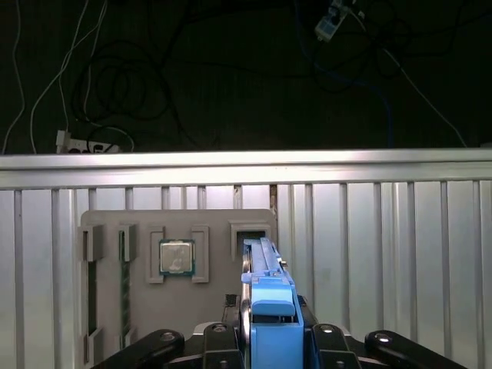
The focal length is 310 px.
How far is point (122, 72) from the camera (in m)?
1.156
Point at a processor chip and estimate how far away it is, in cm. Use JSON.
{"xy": [177, 253], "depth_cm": 31.4}
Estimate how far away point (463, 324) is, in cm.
35.0
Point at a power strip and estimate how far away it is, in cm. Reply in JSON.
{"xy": [67, 145], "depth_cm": 111.2}
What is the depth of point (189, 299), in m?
0.326
